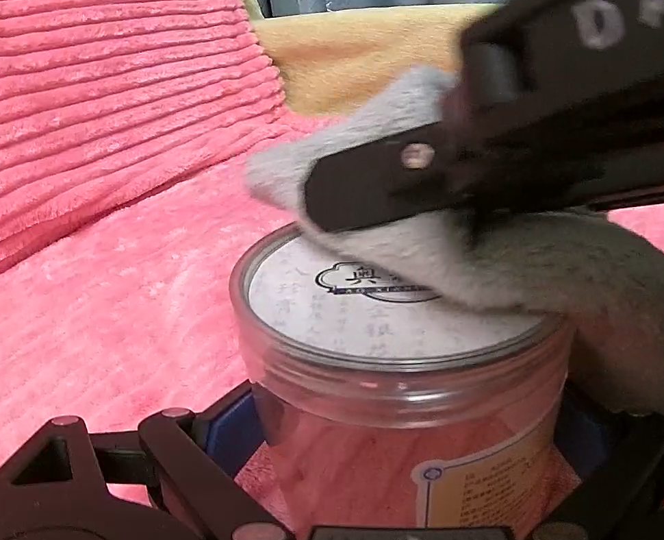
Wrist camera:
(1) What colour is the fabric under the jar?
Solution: The fabric under the jar is pink.
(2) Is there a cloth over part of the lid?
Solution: Yes, a cloth covers part of the lid.
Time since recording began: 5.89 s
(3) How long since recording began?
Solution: 5.89 s
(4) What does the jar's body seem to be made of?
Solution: It seems to be made of clear plastic.
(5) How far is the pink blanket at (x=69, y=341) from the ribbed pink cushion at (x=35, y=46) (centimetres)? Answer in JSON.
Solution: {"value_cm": 24.7}
